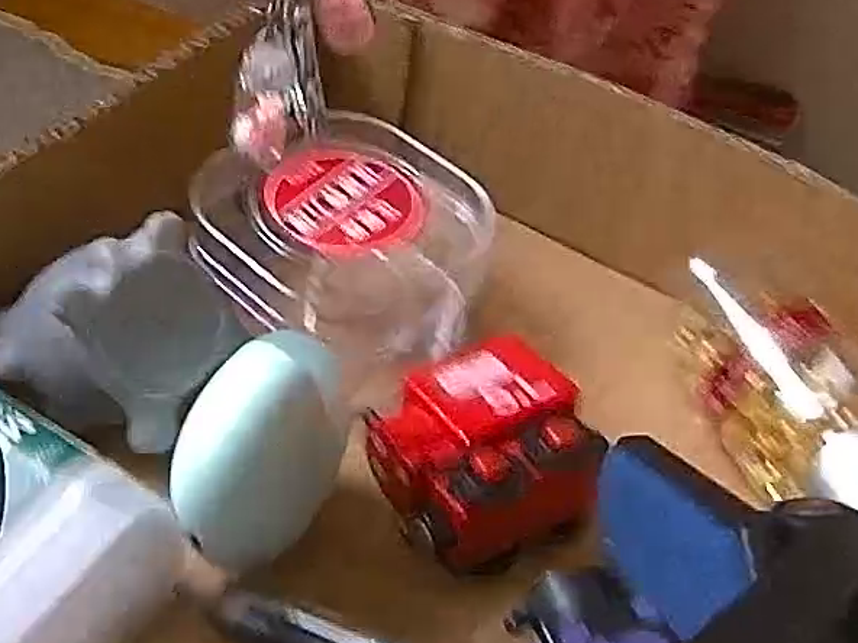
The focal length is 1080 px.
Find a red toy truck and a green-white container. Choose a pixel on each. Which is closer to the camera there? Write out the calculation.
Red toy truck: at (481, 456), depth ≈ 23.8 cm
Green-white container: at (81, 578), depth ≈ 19.8 cm
Comparison: 19.8 < 23.8
Answer: green-white container
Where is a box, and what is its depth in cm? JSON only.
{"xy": [634, 145], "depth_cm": 31.5}
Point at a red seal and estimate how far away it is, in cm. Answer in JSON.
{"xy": [344, 217], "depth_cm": 28.9}
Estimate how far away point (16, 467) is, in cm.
21.6
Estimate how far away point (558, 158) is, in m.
0.333
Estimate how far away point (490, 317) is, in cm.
32.3
